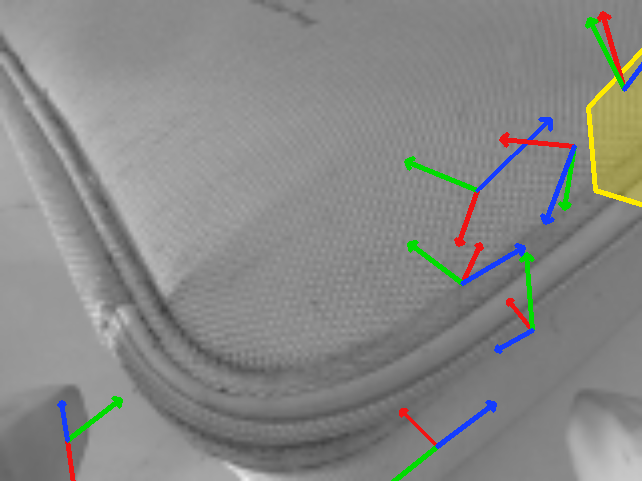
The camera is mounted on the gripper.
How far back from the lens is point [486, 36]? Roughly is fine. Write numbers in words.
One hundred twenty-eight millimetres.
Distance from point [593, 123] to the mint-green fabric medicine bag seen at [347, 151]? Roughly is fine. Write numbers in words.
Fifty-two millimetres.
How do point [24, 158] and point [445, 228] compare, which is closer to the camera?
Point [445, 228].
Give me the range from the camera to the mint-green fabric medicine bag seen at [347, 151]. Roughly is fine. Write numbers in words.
One hundred eight millimetres.
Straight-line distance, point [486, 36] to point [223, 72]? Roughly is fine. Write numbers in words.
Seventy-three millimetres.
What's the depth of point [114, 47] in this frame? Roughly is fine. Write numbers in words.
One hundred sixty-one millimetres.
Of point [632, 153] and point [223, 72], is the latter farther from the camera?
Yes.
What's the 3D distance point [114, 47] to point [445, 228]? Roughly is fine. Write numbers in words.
One hundred thirty-one millimetres.
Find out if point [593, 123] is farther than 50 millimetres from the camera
Yes.
